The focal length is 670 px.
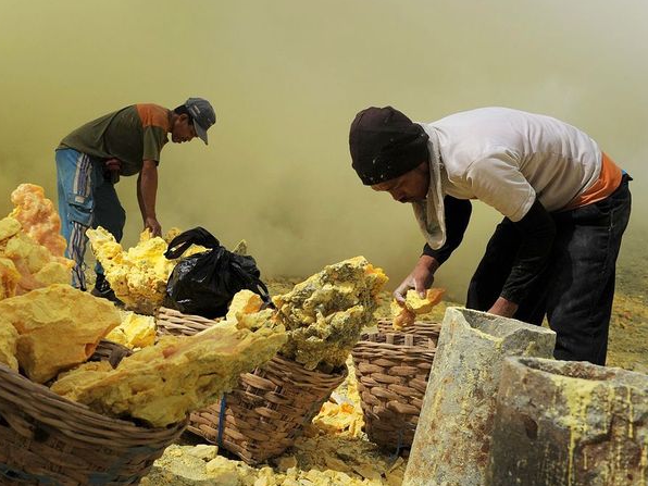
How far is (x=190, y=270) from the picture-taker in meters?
3.08

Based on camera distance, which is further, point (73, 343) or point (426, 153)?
point (426, 153)

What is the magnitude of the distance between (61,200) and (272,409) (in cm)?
322

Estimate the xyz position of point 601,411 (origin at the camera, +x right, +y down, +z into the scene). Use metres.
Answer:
(0.55, 0.33, 1.32)

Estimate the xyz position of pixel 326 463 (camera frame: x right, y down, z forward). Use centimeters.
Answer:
(1, 93, 281)

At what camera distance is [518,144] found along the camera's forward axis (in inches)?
104

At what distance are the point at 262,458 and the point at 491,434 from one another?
51.2 inches

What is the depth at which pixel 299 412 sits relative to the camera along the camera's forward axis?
2.67 meters

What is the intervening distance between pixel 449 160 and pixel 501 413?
4.27 feet

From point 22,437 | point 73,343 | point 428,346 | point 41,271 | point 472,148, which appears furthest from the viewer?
point 428,346

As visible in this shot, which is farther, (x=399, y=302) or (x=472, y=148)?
(x=399, y=302)

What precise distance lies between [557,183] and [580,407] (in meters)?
1.65

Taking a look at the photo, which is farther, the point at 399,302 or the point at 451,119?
the point at 399,302

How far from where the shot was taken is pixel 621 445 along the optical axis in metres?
1.31

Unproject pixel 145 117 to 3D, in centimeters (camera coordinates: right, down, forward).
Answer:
(-137, -96, 508)

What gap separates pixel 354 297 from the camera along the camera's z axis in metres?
2.64

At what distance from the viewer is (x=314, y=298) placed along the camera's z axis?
8.48ft

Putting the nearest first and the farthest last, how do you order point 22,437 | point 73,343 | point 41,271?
point 22,437
point 73,343
point 41,271

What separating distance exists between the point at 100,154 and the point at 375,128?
318 cm

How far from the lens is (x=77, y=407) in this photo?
4.59 ft

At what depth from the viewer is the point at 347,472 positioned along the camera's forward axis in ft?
9.07

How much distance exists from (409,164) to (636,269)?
33.6 feet

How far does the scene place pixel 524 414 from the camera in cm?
140
